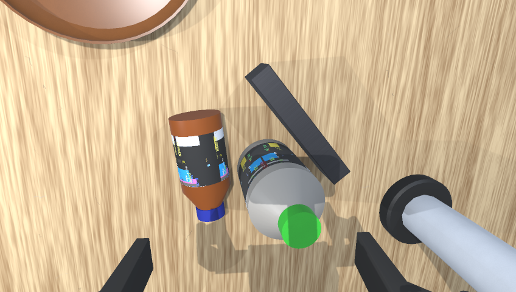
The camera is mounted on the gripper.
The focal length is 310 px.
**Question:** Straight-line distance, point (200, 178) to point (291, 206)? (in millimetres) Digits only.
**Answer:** 102

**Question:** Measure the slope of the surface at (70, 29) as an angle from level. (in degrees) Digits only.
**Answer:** 35

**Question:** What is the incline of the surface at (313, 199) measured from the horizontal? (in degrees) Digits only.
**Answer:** 52

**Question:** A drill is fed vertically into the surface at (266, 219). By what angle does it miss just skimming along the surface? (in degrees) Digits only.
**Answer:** 37

